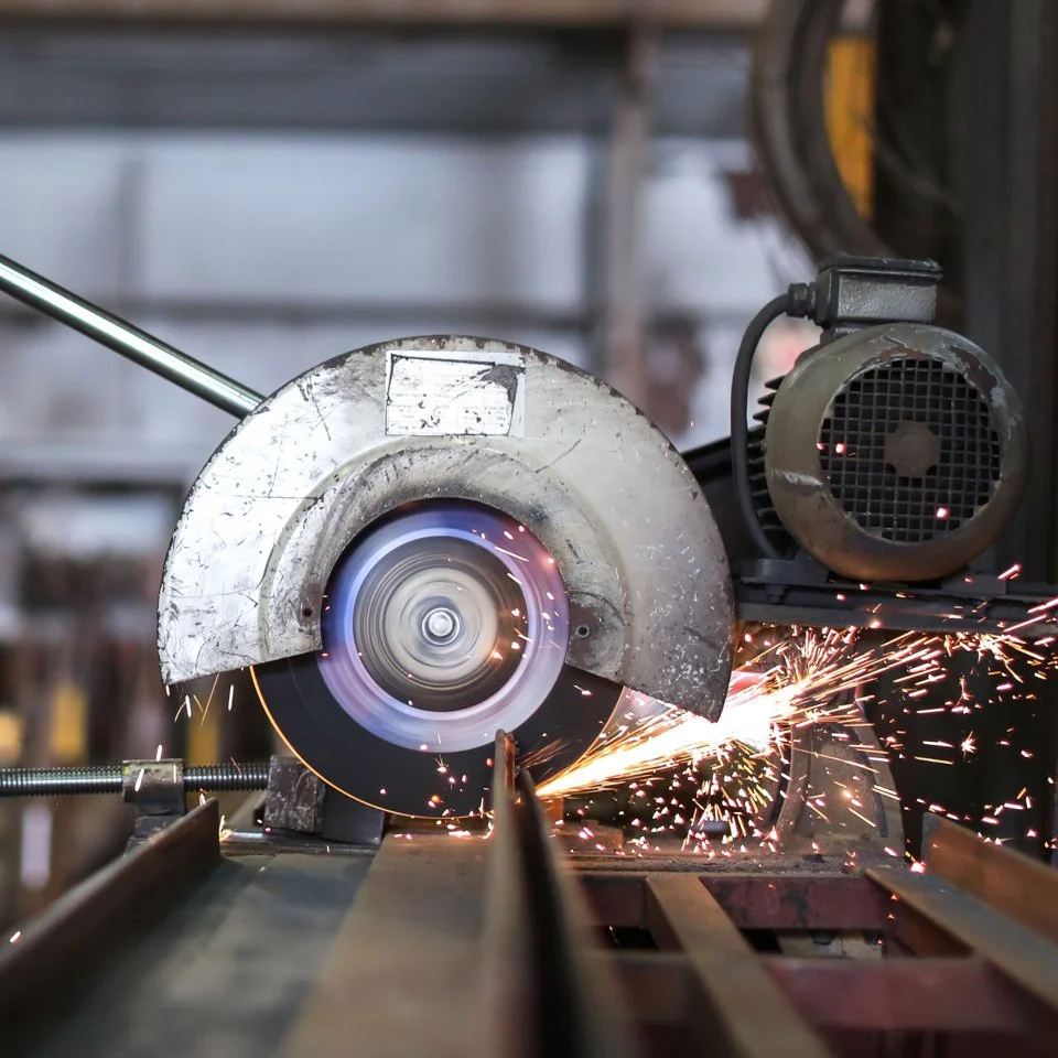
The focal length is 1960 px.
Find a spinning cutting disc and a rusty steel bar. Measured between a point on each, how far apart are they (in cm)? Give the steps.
Spinning cutting disc: at (435, 664), depth ≈ 168.2 cm
Rusty steel bar: at (753, 900), depth ≈ 160.6 cm
Gap in the image plane ≈ 32.5 cm
Depth gap = 168.2 - 160.6 = 7.6 cm
Total distance = √(gap in the image plane² + depth gap²) = √(32.5² + 7.6²) = 33.4 cm
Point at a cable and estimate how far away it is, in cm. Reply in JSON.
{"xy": [742, 423], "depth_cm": 179.5}
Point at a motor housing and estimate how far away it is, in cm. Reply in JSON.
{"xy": [896, 452], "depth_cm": 169.9}
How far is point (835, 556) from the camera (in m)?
1.701
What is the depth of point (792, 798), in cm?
174.7
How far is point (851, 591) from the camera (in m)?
1.723
